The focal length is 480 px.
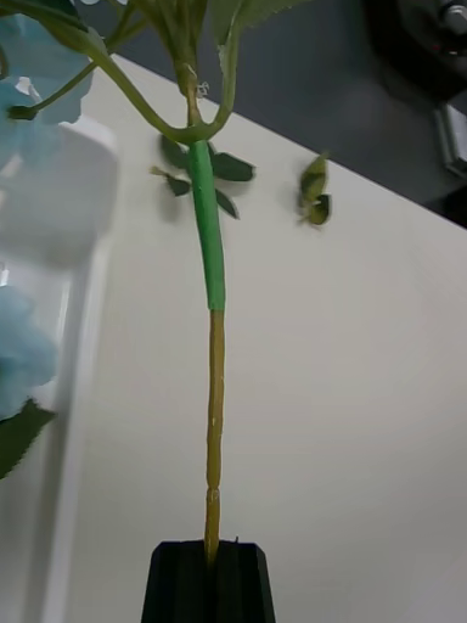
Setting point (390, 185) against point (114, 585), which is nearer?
point (114, 585)

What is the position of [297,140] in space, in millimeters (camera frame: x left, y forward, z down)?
(-256, 1940, -689)

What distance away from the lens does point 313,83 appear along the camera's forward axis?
2135mm

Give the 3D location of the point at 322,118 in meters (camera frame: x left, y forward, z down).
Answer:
(-0.388, 2.102, -0.841)

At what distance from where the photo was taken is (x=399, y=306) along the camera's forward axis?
65.4 centimetres

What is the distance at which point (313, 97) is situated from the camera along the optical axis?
2.102 metres

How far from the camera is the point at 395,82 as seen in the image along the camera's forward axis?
2.668 m

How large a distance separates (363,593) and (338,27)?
8.682 feet

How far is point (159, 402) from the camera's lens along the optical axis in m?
0.393

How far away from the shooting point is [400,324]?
64.3cm

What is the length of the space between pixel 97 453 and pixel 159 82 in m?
0.385

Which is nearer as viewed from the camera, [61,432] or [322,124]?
[61,432]

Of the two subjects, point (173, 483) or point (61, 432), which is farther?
point (173, 483)

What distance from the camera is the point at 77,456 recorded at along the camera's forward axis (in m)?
0.301

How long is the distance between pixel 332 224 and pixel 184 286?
260mm

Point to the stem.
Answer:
[212, 391]

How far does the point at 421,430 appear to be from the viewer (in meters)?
0.602

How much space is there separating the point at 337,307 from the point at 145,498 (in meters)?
0.321
